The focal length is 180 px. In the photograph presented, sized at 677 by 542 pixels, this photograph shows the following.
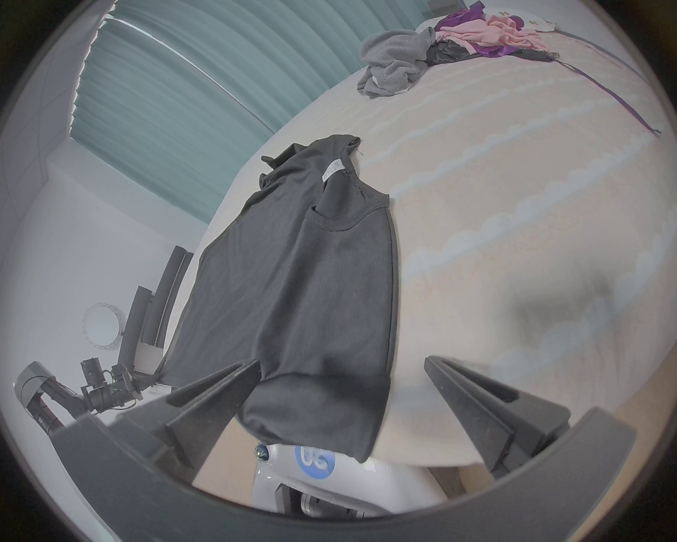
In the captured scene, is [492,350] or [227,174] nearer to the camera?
[492,350]

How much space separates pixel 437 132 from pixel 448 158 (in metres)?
0.06

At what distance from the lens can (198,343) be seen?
284mm

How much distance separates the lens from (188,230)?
6.623 ft

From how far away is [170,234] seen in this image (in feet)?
5.90

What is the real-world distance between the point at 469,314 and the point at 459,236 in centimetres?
5.1

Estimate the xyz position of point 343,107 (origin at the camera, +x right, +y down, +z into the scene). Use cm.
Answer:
(1.5, -43.8, 39.0)

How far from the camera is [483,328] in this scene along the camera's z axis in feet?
0.26

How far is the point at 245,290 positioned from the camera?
238mm

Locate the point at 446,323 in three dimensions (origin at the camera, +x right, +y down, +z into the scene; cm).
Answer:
(6.1, 3.0, 9.1)

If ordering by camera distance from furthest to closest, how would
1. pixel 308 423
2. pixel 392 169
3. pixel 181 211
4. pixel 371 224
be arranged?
pixel 181 211 → pixel 392 169 → pixel 371 224 → pixel 308 423

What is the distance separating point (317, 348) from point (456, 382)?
0.299ft

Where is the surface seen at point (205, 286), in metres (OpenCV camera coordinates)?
(-0.329, 0.039, 0.390)

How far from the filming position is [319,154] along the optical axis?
278 mm

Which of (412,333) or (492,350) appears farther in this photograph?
(412,333)

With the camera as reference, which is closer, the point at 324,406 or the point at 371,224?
the point at 324,406

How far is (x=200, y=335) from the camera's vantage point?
0.29 meters

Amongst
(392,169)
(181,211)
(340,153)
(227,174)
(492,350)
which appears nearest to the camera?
(492,350)

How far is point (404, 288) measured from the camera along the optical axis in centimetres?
11.5

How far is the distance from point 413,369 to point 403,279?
5.6 centimetres

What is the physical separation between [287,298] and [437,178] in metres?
0.17

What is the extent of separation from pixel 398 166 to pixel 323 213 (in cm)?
9.3

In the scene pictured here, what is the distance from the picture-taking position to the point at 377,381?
3.61 inches
